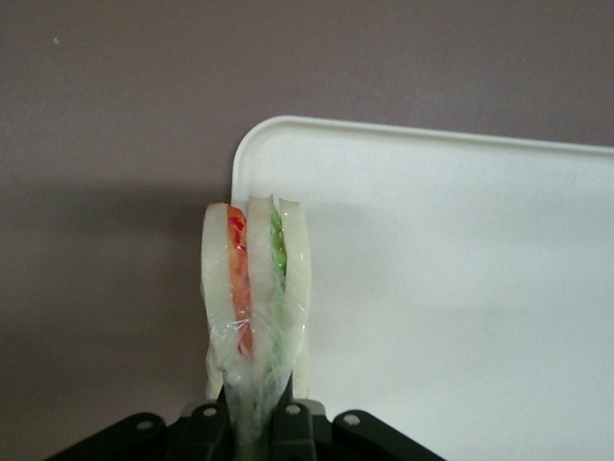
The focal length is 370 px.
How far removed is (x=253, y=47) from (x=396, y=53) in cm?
9.1

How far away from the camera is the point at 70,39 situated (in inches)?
8.88

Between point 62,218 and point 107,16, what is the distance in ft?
0.424

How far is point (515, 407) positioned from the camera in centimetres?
28.6

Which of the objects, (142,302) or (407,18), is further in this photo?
(142,302)

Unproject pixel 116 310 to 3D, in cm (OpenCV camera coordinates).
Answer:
(-13.4, 5.2, 25.6)

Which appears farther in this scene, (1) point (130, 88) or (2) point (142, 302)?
(2) point (142, 302)

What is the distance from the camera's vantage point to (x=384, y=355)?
0.271 m

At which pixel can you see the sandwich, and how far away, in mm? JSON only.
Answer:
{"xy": [255, 289], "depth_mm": 157}

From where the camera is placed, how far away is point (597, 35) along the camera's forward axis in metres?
0.243

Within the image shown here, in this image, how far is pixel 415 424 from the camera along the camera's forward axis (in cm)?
28.3

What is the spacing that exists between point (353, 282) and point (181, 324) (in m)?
0.124

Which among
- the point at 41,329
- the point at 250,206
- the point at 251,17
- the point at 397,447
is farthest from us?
the point at 41,329

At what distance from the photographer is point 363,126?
0.778 feet

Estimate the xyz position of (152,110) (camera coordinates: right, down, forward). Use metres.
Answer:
(-0.100, -0.079, 0.235)

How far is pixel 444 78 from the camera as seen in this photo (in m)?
0.241

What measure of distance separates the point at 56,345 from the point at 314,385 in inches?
7.24

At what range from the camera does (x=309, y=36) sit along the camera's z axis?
232mm
